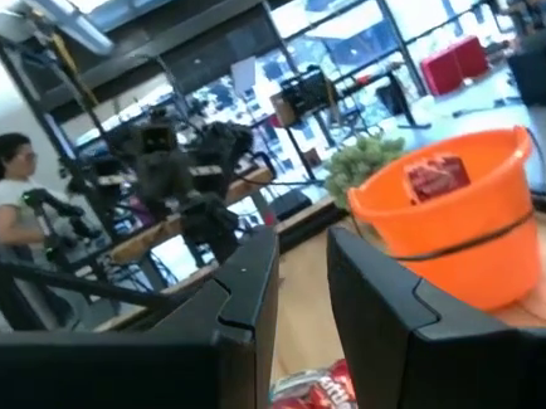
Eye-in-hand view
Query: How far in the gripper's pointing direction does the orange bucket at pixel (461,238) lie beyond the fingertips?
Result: approximately 19.5 centimeters
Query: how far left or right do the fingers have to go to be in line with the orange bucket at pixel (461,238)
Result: right 13.9 centimeters
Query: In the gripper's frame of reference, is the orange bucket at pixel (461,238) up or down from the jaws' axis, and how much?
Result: down 10.3 centimeters
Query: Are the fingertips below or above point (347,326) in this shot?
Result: above
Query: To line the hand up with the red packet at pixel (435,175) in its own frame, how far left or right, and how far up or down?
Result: right 17.1 centimeters, down 10.1 centimeters
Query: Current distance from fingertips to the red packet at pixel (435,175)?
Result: approximately 39.1 centimeters
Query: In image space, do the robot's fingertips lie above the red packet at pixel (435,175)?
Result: no
